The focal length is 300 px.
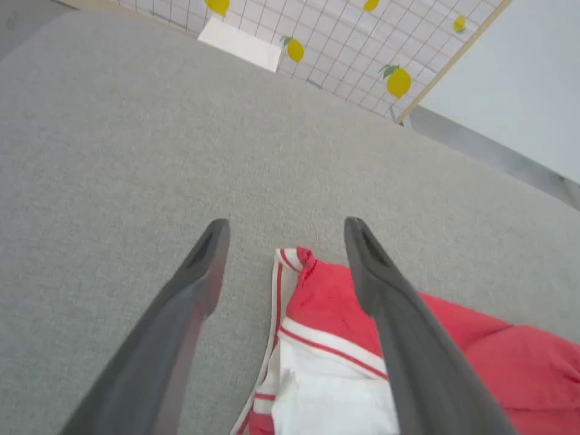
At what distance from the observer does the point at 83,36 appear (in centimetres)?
32.5

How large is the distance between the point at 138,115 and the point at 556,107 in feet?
4.91

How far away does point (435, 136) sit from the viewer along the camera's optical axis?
1.21 meters

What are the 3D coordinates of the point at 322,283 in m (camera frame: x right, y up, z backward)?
(0.027, -0.054, -0.249)

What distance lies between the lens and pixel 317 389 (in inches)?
8.77

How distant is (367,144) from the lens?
0.41 meters

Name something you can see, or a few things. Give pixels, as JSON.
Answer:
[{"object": "garment", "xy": [469, 356]}]

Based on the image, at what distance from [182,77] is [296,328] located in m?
0.31

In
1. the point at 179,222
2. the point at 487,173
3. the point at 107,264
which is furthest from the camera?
the point at 487,173

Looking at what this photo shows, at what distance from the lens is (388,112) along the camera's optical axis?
3.303 ft

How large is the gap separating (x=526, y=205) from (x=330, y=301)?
471mm

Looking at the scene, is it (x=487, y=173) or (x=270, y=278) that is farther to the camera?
(x=487, y=173)

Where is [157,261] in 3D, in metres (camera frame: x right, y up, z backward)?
(-0.107, -0.035, -0.231)

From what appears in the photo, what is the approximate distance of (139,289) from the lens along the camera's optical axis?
218 millimetres

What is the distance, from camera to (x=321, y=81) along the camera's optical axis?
0.93 m

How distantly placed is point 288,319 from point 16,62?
1.258 ft

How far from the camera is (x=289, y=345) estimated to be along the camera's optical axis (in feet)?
0.75

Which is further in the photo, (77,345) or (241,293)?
(241,293)
